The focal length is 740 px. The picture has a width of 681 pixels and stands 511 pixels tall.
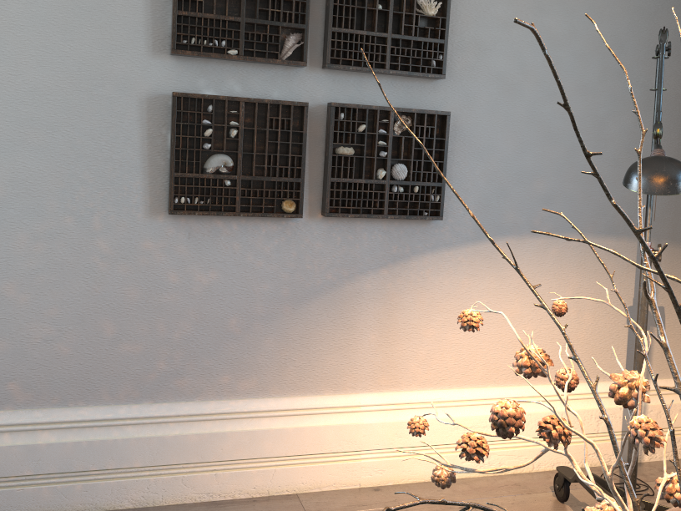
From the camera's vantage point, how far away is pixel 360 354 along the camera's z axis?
2.86 meters

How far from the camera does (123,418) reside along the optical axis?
2.62 metres

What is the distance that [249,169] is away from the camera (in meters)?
2.65

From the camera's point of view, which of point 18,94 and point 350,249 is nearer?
point 18,94

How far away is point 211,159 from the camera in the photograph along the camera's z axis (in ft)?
8.42

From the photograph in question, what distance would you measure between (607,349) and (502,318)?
0.54m

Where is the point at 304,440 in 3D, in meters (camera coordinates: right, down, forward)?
(-0.13, 0.69, 2.79)

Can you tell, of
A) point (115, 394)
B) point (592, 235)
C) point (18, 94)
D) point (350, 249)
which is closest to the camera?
point (18, 94)

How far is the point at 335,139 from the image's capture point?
269cm

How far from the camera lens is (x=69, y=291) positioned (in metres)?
2.55

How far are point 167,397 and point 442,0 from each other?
70.0 inches

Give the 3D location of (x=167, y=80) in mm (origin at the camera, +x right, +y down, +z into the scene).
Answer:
(-595, -602, 2551)

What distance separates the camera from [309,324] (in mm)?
2787

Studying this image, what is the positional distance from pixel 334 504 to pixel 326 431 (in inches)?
10.2

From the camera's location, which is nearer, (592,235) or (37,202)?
(37,202)

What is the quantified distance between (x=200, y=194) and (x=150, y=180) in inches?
7.0

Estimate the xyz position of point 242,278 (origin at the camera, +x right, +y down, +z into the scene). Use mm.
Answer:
(-354, 82, 2701)

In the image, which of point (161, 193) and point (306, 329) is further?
point (306, 329)

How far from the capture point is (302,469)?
2800 millimetres

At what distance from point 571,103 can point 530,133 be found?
0.74 ft

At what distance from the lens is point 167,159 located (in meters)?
2.58

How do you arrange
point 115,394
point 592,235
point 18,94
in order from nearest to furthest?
point 18,94 → point 115,394 → point 592,235

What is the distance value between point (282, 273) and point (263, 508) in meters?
0.83
